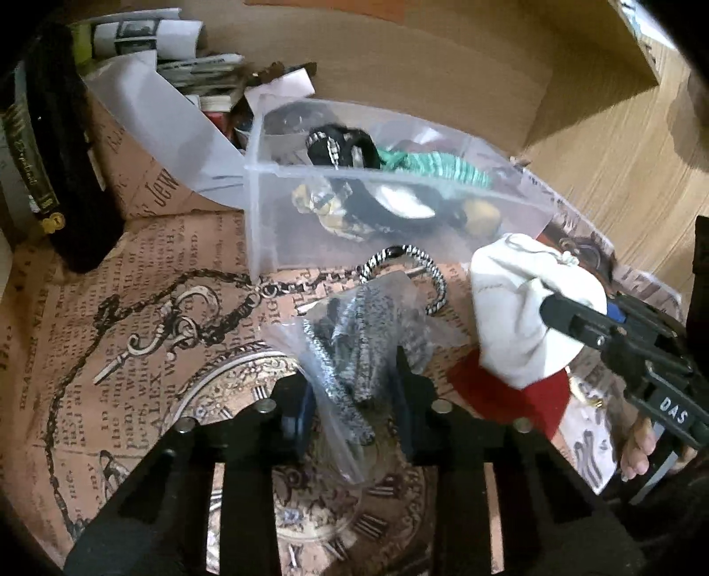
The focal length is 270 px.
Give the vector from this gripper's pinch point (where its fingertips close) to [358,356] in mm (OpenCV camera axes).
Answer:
(2, -7, -25)

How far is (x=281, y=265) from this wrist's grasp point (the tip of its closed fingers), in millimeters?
75

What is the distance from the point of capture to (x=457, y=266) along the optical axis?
0.689 feet

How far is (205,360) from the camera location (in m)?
0.124

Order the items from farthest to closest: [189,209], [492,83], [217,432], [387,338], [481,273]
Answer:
[492,83]
[189,209]
[481,273]
[387,338]
[217,432]

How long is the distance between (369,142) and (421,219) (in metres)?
0.074

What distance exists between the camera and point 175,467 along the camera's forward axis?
47 mm

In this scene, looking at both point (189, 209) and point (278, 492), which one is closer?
point (278, 492)

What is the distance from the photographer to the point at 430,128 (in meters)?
0.263

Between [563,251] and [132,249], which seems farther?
[563,251]

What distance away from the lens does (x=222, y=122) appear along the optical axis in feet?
0.679

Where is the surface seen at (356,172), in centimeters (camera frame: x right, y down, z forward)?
(0.1, -5.5, 12.3)

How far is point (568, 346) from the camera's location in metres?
0.100

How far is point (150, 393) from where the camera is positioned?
0.100 m

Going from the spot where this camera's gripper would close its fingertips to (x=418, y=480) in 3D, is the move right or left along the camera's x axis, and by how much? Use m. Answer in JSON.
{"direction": "right", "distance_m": 0.030}

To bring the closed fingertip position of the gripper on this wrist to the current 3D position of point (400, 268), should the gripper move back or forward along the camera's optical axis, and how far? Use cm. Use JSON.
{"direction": "forward", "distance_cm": 6.1}

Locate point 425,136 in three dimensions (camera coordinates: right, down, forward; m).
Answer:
(0.083, -0.175, 0.277)

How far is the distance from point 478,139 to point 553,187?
0.236 metres

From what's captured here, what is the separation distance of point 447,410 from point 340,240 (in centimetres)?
11.4

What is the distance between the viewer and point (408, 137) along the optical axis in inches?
10.95

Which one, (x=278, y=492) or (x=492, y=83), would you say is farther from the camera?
(x=492, y=83)

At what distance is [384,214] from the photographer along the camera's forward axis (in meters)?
0.150

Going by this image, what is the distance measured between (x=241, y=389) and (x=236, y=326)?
0.038 m

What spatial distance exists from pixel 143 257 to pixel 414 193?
0.622ft

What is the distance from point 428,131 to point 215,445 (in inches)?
13.00

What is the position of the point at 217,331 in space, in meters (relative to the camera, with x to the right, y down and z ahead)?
(-0.076, 0.025, 0.137)

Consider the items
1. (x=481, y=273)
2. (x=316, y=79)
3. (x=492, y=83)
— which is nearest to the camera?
(x=481, y=273)
